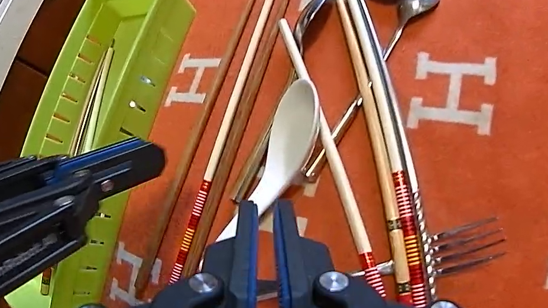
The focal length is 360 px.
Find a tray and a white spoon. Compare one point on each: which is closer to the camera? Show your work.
Tray: at (149, 57), depth ≈ 25.1 cm
White spoon: at (294, 132), depth ≈ 19.3 cm
Comparison: 19.3 < 25.1
Closer to the camera: white spoon
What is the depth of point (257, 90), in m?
0.231
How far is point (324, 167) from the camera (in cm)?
19.1
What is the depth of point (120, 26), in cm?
34.0
